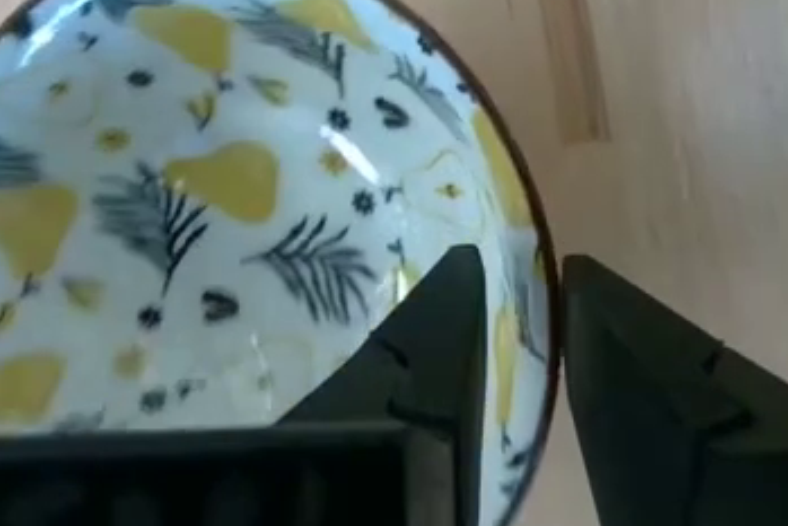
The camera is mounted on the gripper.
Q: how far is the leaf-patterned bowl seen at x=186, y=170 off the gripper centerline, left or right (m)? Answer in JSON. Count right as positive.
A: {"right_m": -0.069}
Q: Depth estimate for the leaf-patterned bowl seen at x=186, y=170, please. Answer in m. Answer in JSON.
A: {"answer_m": 0.154}
